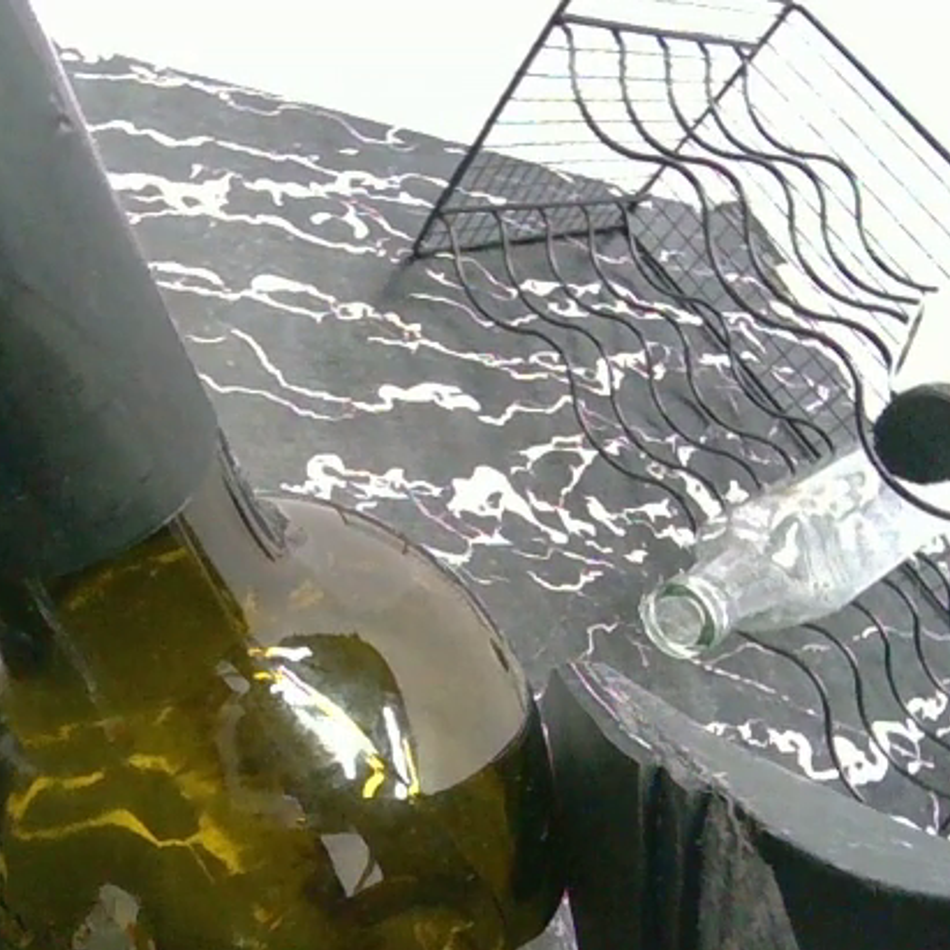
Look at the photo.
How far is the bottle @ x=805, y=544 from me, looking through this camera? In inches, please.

15.6 in

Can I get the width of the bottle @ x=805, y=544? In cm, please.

5.2 cm

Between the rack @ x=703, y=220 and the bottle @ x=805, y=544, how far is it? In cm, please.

31.5 cm

